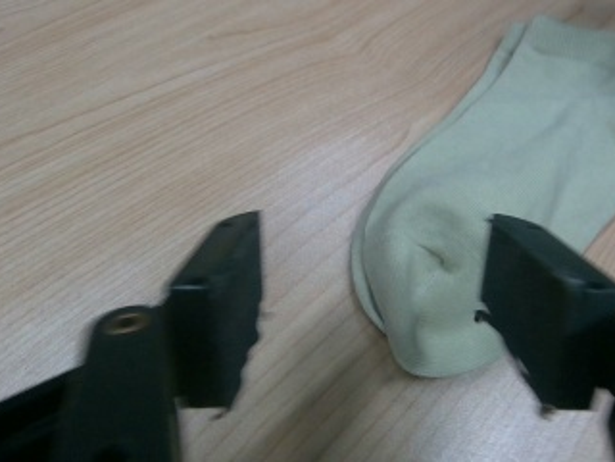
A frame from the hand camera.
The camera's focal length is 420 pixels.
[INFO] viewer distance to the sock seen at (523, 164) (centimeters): 15
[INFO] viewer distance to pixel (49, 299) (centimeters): 13
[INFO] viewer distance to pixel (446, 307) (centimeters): 12
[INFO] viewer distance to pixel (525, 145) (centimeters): 16
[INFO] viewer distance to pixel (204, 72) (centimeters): 19
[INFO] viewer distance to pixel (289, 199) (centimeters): 16
